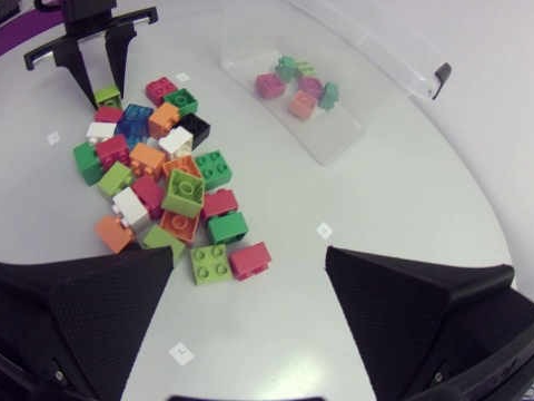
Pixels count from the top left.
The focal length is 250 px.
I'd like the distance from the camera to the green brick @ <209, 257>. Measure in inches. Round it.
8 inches.
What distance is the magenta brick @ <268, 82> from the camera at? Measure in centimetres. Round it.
30 centimetres.
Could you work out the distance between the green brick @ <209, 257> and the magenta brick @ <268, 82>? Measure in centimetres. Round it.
22 centimetres.
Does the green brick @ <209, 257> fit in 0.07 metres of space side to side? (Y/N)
Y.
